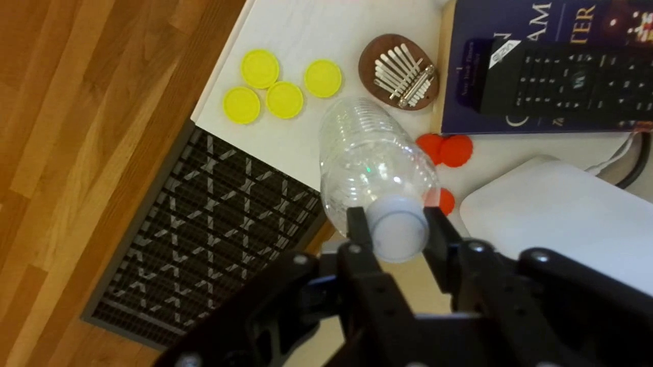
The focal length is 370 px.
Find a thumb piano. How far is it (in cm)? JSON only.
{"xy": [399, 72], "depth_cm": 29.9}
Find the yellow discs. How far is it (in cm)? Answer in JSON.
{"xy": [283, 99], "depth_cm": 31.9}
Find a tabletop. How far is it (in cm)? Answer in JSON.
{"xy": [285, 144], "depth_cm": 33.8}
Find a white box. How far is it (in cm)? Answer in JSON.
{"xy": [556, 213], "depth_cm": 27.6}
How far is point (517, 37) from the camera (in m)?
0.29
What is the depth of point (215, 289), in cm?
122.9
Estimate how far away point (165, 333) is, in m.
1.28
